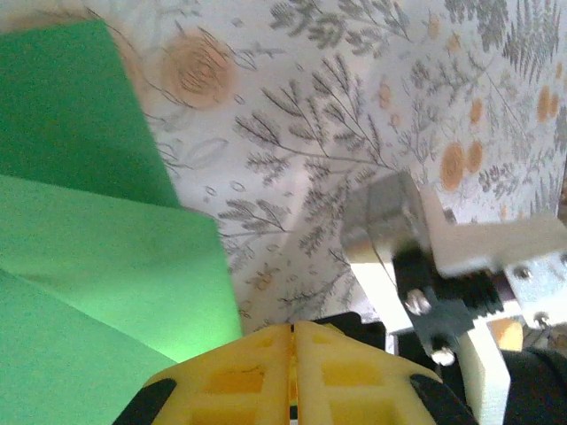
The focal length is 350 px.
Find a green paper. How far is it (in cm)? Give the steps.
Location: (75, 133)
Opposite edges: (89, 21), (89, 190)
Span in the image = 190 - 21 = 169 px
Actual span ≈ 5.3 cm
Depth = focal length · actual span / span in the image = 350 · 5.3 / 169 = 11.0 cm
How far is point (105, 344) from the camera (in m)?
0.13
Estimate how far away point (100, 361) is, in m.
0.13
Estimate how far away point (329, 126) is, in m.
0.18
